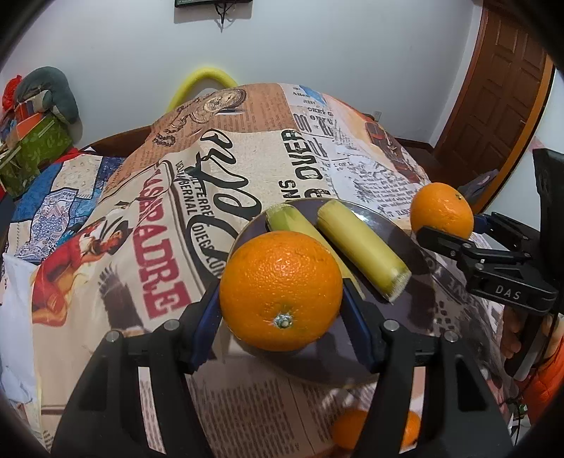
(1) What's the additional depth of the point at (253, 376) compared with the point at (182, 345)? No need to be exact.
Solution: about 6 centimetres
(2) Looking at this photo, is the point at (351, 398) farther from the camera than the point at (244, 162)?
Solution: nope
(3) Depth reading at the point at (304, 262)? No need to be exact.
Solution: about 9 centimetres
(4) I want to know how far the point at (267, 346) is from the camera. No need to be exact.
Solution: about 9 centimetres
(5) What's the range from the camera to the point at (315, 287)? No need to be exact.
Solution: about 9 centimetres
